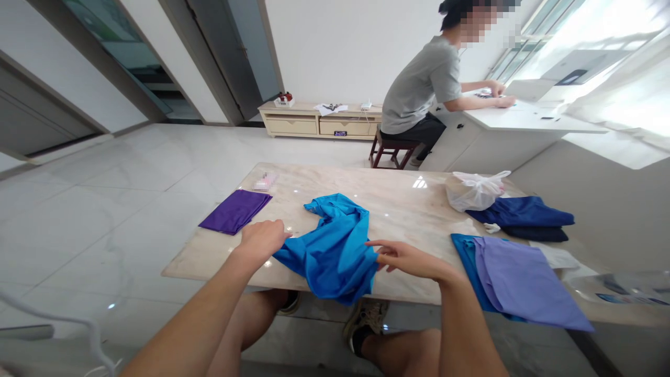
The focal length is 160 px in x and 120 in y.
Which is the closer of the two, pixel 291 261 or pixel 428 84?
pixel 291 261

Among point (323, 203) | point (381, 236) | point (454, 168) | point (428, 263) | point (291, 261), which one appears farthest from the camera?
point (454, 168)

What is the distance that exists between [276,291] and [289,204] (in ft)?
1.309

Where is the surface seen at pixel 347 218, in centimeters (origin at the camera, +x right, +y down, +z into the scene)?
(5.3, 13.7, 57.3)

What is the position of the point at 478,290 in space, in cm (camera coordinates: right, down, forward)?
(38.7, 35.7, 43.0)

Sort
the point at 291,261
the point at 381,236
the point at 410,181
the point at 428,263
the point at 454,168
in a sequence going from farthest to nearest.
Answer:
1. the point at 454,168
2. the point at 410,181
3. the point at 381,236
4. the point at 291,261
5. the point at 428,263

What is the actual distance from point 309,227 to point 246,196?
13.00 inches

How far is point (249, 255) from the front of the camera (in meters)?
0.262

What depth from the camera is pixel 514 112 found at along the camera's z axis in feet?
2.970

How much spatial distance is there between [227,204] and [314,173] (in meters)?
0.427

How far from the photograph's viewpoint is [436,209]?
68.0 cm

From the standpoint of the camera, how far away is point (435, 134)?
3.765 feet

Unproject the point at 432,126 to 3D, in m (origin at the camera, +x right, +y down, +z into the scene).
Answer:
(0.653, -0.542, 1.064)

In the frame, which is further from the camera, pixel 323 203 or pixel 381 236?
pixel 323 203

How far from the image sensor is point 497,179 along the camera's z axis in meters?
0.603

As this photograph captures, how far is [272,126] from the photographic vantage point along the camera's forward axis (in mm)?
1946

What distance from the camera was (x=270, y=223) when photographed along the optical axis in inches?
14.39

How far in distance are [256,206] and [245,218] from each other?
0.069 metres

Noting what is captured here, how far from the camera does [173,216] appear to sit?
109.9cm

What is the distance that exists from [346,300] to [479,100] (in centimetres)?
129.2

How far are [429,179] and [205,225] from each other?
100.8 cm

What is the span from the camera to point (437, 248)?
53.2cm

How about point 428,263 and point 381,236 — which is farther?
point 381,236
